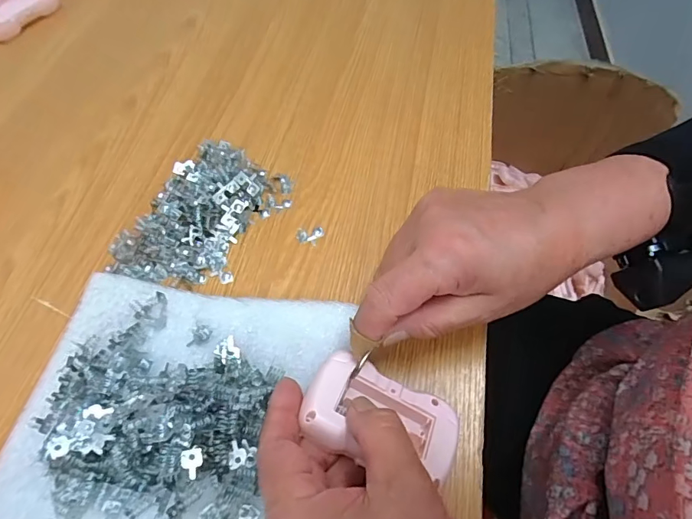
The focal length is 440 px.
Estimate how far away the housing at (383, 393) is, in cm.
24.3
